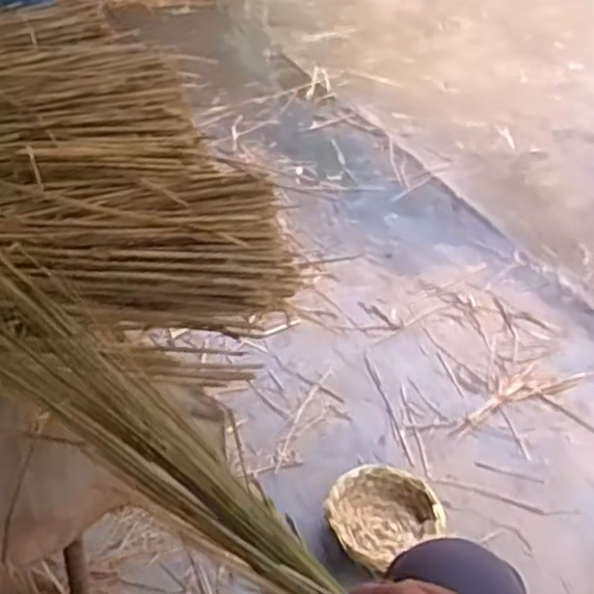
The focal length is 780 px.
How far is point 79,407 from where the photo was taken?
2.366ft

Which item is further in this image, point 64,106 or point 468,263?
point 468,263

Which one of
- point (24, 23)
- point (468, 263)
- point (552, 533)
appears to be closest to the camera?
point (24, 23)

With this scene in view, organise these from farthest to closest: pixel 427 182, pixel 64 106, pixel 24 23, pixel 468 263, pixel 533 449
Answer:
pixel 427 182
pixel 468 263
pixel 533 449
pixel 24 23
pixel 64 106

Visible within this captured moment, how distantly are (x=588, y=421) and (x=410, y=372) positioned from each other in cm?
33.1

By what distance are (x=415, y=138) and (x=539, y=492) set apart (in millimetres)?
1209

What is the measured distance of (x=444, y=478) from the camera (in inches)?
53.34

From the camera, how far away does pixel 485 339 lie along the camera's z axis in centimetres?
162.3

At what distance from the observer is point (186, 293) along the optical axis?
2.520ft

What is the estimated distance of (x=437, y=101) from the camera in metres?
2.36

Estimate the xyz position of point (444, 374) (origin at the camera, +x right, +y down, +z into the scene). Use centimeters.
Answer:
(28.6, 15.0, 152.1)

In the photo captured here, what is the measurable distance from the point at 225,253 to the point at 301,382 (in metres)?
0.74

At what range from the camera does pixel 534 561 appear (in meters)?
1.22

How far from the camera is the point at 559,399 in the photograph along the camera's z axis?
150.5cm

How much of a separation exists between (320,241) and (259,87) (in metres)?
0.76

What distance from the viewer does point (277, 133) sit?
218.7 centimetres

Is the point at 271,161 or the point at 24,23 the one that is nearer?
the point at 24,23

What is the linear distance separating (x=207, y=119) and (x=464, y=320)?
0.93m

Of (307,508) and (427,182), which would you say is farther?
(427,182)

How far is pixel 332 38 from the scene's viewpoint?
111.77 inches

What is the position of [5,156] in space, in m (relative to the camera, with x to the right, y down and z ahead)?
(-0.328, -0.159, 0.860)

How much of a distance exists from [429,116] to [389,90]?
15.0 cm

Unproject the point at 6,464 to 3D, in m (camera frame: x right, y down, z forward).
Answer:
(-0.300, 0.174, 0.791)
